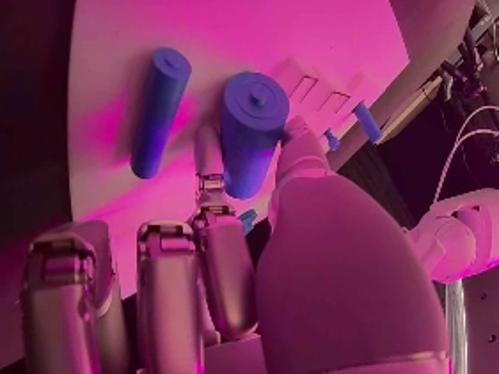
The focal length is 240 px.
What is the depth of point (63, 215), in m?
0.104
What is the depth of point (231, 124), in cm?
11.0
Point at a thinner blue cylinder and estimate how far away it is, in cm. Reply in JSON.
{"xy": [158, 114], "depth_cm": 8.0}
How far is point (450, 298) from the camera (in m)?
2.491
